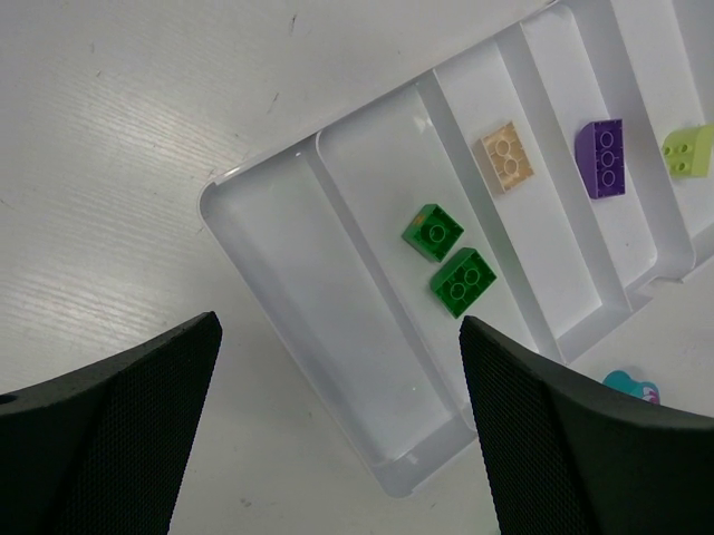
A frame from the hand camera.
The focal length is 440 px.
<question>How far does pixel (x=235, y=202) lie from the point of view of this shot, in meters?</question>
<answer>It's roughly 0.306 m from the lens.</answer>
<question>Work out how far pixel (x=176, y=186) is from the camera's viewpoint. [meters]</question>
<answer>Maybe 0.296 m.</answer>
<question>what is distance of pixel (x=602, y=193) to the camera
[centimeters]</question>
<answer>I'd estimate 37.2 cm.</answer>
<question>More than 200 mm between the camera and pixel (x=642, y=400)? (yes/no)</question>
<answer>No</answer>
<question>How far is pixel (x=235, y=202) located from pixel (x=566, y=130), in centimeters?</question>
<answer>Just about 28.5 cm.</answer>
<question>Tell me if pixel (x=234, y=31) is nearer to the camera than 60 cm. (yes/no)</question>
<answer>Yes</answer>
